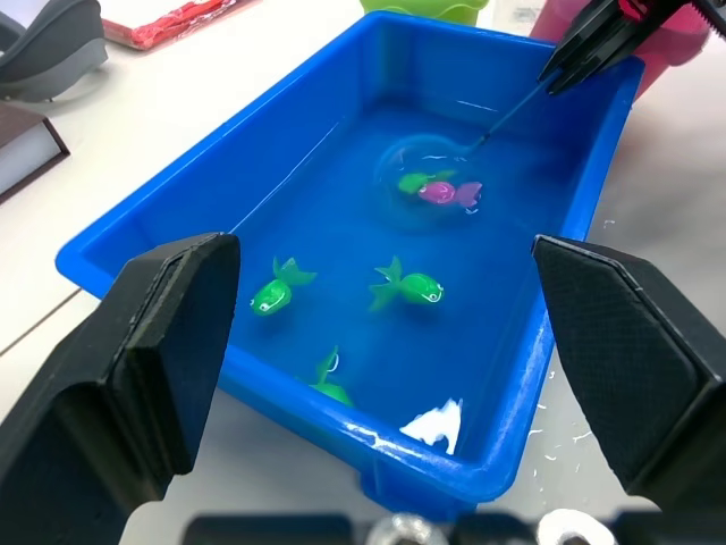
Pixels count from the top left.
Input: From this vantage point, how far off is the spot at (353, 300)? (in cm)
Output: Approximately 22.9cm
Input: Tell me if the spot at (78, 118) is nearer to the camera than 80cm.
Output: Yep
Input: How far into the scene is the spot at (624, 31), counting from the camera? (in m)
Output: Approximately 0.218m
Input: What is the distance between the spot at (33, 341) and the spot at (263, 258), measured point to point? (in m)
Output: Approximately 0.131m
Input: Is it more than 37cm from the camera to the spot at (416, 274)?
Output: Nope
